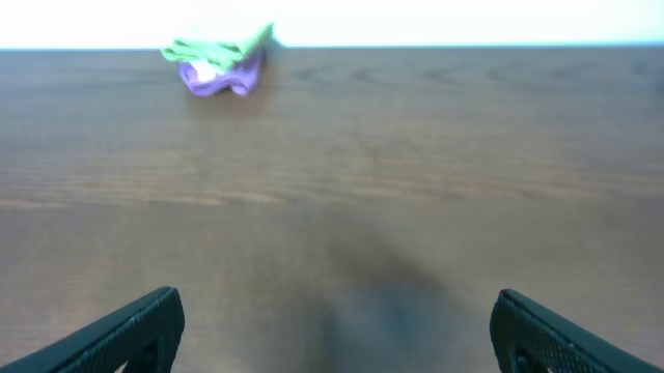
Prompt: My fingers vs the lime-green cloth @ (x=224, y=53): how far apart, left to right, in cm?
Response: left by 14.5 cm

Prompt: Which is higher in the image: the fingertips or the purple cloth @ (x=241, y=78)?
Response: the purple cloth @ (x=241, y=78)

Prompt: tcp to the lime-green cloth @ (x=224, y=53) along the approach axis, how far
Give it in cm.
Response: roughly 40.5 cm

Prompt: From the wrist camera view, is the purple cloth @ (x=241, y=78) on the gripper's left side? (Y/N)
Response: Y

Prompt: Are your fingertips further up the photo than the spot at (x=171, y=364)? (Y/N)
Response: Y

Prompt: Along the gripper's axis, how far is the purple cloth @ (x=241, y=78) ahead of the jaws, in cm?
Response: roughly 40.7 cm

